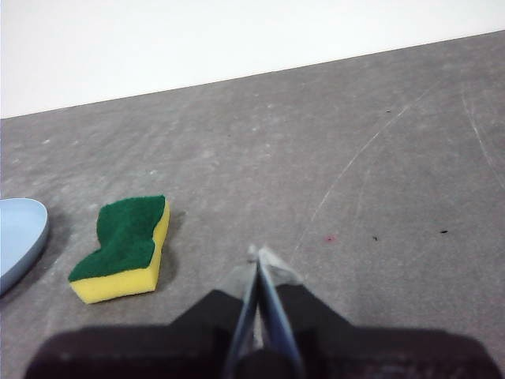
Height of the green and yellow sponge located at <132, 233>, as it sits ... 1.5 inches
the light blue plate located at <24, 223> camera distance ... 16.3 inches
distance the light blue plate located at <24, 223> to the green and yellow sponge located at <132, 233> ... 7.4 inches
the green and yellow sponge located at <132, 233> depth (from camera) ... 12.4 inches
